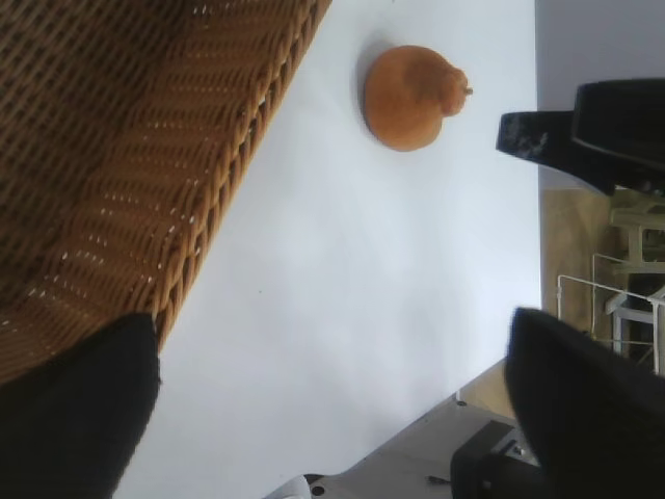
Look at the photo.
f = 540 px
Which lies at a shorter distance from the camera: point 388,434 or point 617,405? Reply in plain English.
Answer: Point 617,405 is nearer the lens.
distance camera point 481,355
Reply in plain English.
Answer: Its depth is about 61.5 centimetres.
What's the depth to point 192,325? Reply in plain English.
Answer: That's 34.0 centimetres.
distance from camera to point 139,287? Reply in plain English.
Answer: Its depth is about 22.7 centimetres.
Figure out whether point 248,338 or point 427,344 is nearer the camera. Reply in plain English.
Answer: Point 248,338 is closer.
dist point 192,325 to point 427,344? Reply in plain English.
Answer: Estimated: 27.0 centimetres.
